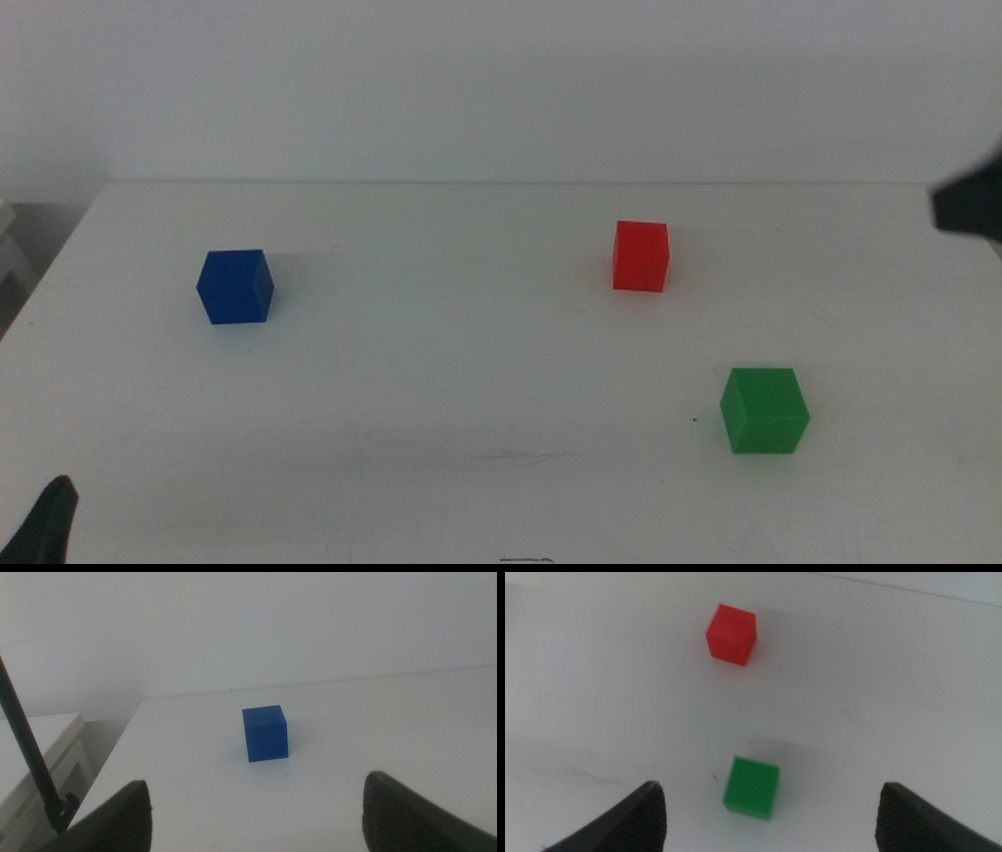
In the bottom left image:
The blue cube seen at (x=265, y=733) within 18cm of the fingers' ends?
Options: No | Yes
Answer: No
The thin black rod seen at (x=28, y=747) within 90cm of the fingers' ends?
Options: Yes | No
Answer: Yes
